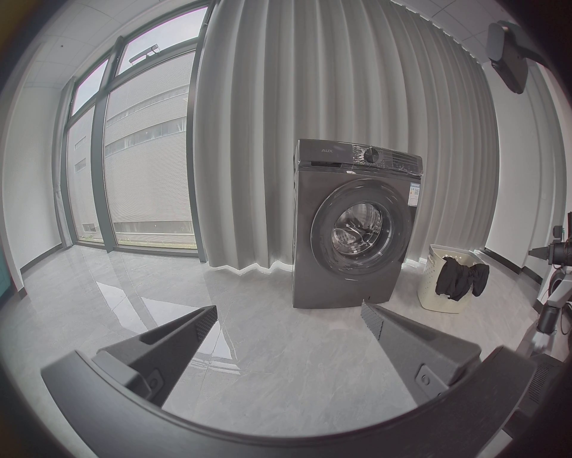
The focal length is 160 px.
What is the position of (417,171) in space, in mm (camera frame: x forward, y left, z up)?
(546, -600, 260)

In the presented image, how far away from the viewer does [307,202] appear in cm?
62.0

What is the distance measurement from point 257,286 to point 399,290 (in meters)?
1.01

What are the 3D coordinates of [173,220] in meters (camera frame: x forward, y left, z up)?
(1.315, 1.096, 0.085)

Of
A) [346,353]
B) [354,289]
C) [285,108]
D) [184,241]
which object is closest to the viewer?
[346,353]

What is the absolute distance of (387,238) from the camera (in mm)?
661

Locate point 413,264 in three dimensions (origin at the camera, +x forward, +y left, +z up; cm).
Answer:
(119.2, -121.3, -33.9)

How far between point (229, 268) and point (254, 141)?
967 mm

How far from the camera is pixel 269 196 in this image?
102.0 cm

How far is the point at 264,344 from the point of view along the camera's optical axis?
23.78 inches

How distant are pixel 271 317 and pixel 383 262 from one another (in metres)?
0.64

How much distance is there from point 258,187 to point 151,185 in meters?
1.14

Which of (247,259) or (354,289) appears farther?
(247,259)

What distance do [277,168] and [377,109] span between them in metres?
0.83

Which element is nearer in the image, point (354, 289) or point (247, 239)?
point (354, 289)

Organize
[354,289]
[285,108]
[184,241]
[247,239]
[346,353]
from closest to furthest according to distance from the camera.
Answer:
[346,353] < [354,289] < [285,108] < [247,239] < [184,241]

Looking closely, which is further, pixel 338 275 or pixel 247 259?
pixel 247 259

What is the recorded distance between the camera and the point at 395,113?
0.83m

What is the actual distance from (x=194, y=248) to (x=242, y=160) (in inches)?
39.13

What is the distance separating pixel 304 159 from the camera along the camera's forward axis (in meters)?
0.56

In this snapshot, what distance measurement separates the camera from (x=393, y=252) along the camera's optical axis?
643mm

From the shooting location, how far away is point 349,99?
32.35 inches

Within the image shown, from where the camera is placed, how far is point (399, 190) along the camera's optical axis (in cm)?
58.5
